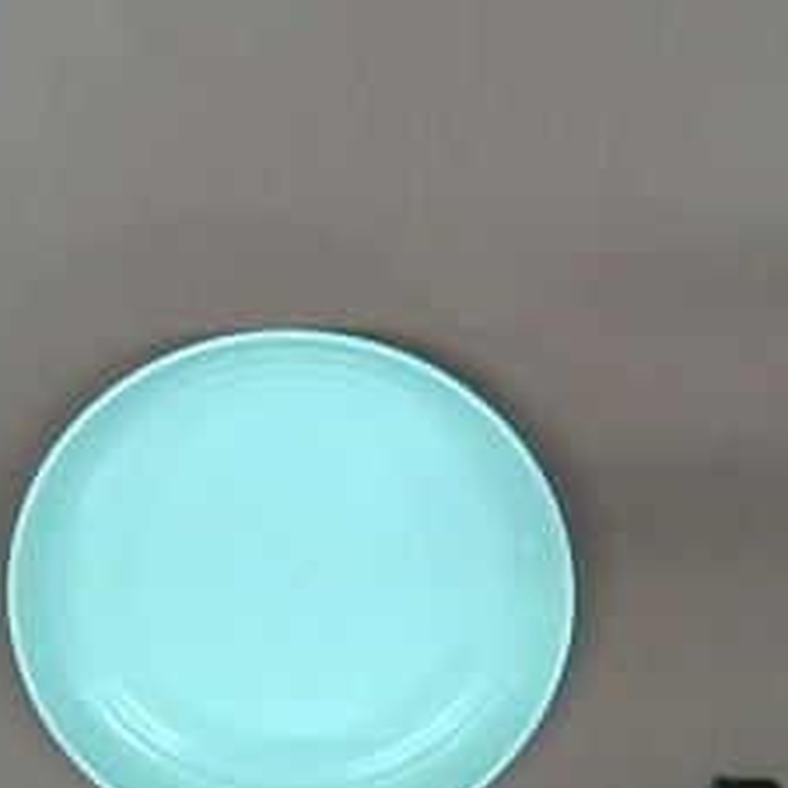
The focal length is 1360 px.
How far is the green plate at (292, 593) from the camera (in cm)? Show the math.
Real span ≈ 19.9 cm
Opposite edges: (8, 593), (576, 593)
Span in the image = 576 - 8 = 568 px
Distance = focal length * real span / span in the image = 1360 * 19.9 / 568 = 47.6 cm
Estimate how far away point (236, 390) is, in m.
0.478
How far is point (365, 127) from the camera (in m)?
0.468
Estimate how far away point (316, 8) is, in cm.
45.9
